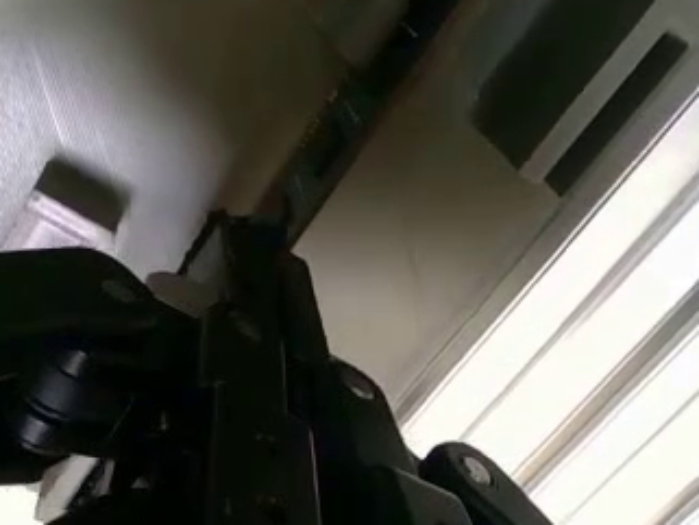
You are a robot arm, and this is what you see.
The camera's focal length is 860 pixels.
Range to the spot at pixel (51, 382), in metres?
0.097

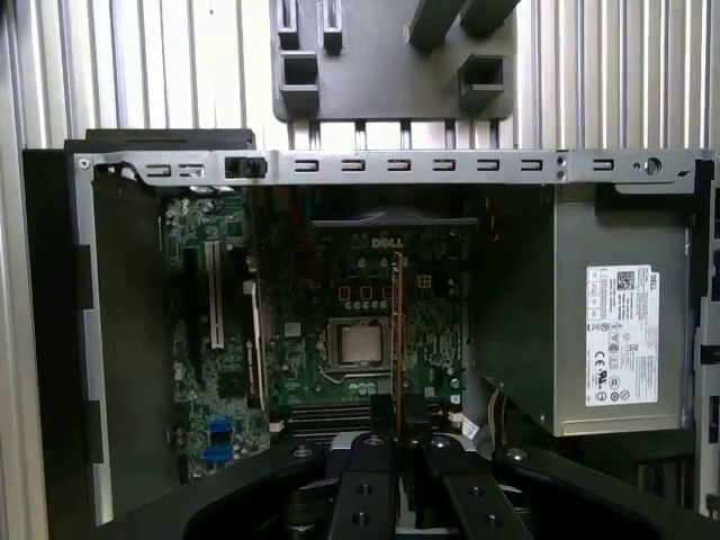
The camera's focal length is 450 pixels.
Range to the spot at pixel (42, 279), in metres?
0.207

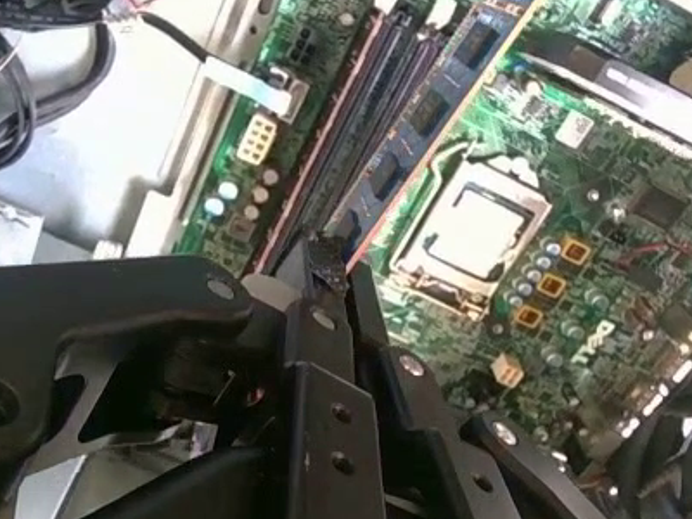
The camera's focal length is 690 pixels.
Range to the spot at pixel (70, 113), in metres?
0.305

